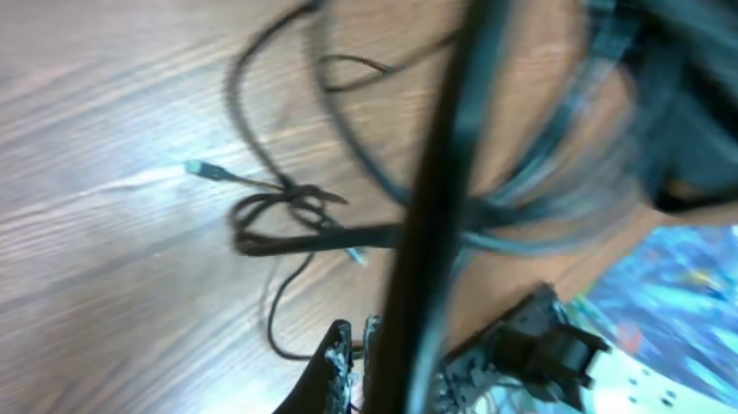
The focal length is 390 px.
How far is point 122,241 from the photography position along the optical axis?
378 millimetres

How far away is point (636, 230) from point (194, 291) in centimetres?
82.4

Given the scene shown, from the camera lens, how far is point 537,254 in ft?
2.13

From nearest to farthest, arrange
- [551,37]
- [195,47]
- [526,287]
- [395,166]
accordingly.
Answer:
[195,47] → [395,166] → [526,287] → [551,37]

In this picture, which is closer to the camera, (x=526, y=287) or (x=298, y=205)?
(x=298, y=205)

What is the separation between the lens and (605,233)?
74.2cm

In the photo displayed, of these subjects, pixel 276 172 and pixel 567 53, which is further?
pixel 567 53

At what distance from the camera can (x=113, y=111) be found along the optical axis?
1.253 feet

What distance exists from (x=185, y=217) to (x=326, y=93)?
0.23 metres

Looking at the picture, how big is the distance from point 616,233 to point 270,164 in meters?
0.68

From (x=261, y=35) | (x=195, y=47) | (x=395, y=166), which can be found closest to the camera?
(x=195, y=47)

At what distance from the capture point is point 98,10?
38.2cm

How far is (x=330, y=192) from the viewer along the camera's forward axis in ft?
1.59

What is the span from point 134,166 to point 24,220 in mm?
101

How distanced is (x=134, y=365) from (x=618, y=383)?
1.587 ft

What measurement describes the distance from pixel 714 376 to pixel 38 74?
1350 mm

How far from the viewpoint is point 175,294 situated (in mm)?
397

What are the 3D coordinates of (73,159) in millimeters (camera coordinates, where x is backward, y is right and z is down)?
(-364, -282, -45)

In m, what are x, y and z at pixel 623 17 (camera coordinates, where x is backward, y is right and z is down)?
(-0.110, 0.072, -0.054)

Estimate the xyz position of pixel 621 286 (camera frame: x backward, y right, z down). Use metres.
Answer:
(-1.017, 0.657, 0.208)

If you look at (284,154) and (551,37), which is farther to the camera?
(551,37)

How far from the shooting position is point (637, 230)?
2.607 ft

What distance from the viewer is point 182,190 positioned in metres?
0.41
